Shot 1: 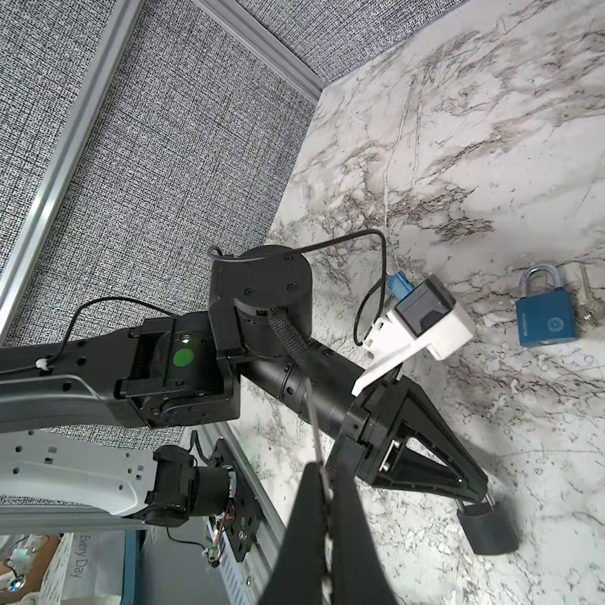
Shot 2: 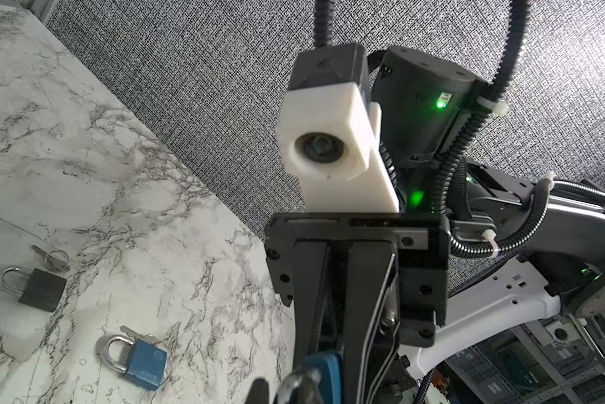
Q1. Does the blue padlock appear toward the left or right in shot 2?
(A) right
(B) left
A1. B

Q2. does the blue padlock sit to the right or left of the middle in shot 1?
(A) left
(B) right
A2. B

